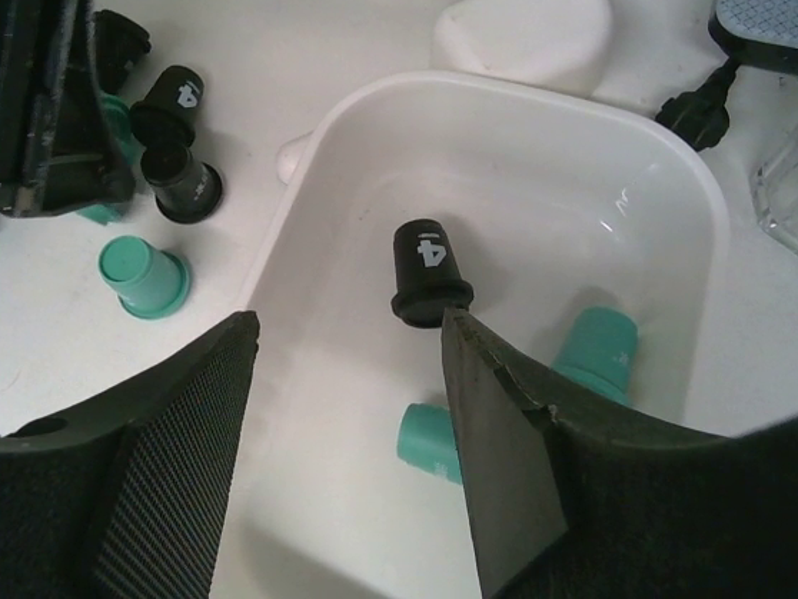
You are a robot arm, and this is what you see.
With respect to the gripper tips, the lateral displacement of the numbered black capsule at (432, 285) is 41 mm to the right.
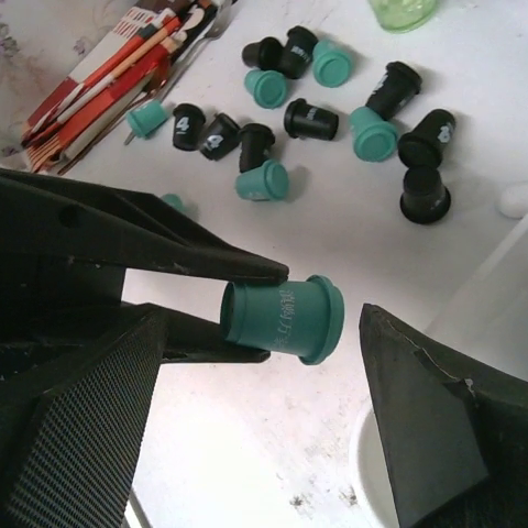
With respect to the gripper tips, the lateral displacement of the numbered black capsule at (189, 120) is 72 mm to the left.
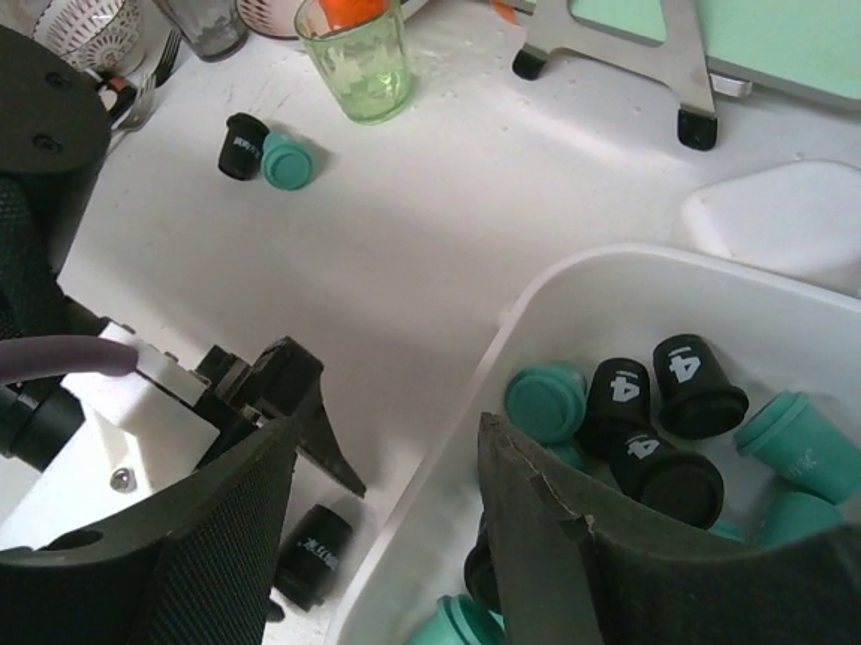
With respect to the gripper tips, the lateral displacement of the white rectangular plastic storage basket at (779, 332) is 171 mm to the right.
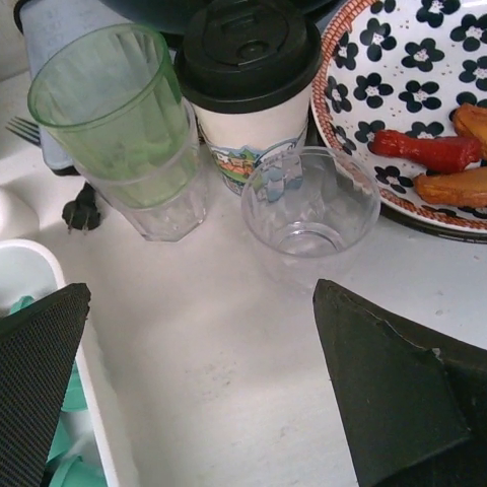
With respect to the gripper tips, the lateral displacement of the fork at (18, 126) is 184 mm to the left.
